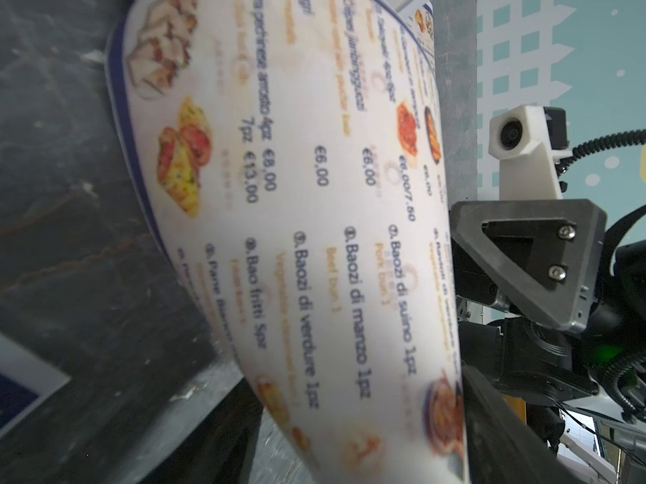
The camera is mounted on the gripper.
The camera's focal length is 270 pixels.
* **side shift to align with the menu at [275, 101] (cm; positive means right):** -1.8
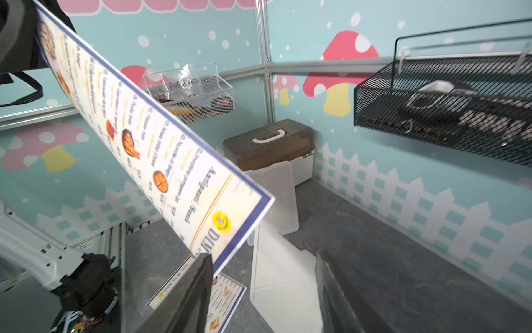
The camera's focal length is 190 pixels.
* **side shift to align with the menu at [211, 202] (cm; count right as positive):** -3.6
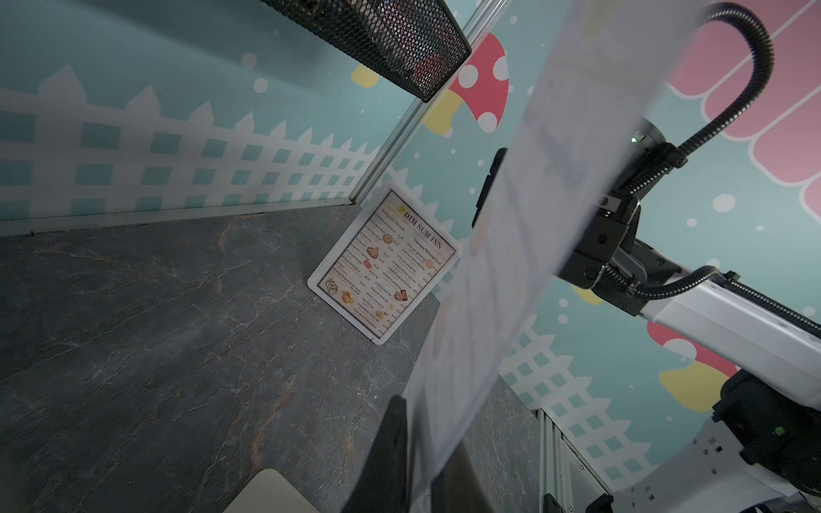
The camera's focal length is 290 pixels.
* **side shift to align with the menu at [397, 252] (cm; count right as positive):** -2.6
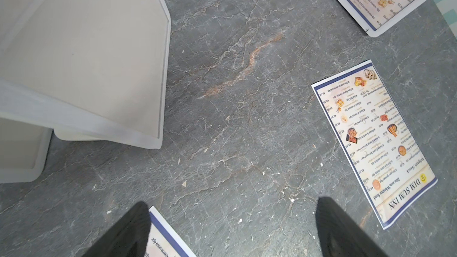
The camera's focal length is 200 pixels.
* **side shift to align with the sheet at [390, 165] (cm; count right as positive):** 24.4
